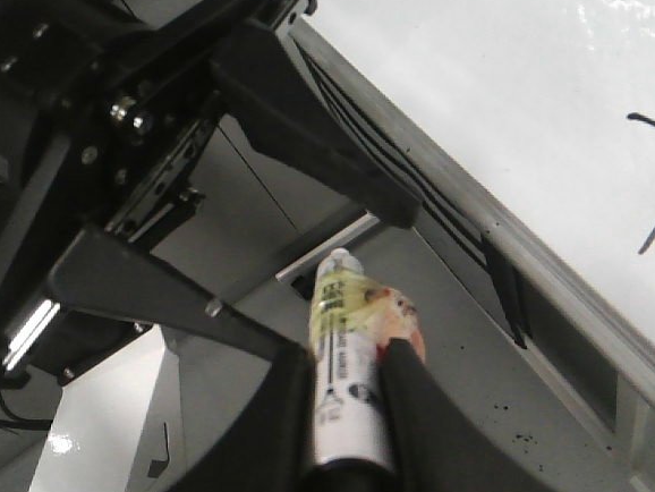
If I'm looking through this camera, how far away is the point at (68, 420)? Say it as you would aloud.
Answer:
Fifty centimetres
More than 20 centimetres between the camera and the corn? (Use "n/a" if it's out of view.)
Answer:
n/a
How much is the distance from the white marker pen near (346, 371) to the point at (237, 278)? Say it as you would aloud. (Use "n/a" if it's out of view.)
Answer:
One hundred thirty-eight centimetres
